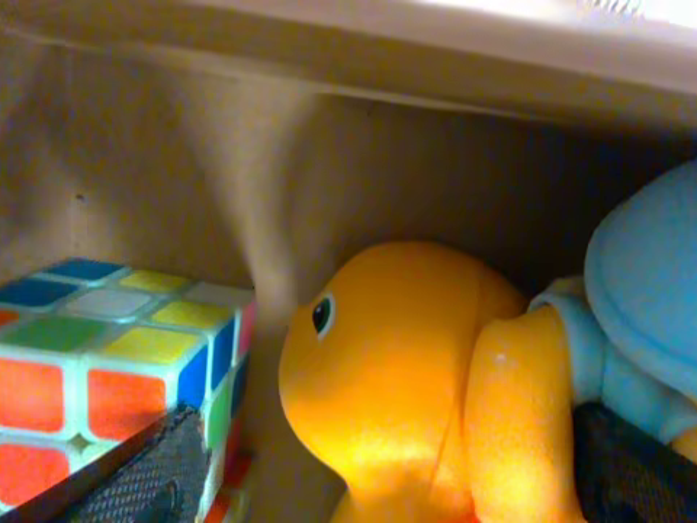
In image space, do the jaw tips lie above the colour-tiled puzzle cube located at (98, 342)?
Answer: No
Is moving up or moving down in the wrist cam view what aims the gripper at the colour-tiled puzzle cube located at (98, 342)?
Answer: Up
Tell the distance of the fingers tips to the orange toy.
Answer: 0.013 m
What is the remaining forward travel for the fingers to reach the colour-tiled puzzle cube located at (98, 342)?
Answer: 0.009 m
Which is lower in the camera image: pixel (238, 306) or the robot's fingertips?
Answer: The robot's fingertips
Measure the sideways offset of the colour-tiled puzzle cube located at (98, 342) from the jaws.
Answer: Left 0.060 m
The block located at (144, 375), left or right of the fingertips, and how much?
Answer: Left 0.047 m
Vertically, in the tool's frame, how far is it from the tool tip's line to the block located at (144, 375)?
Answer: Up 0.013 m
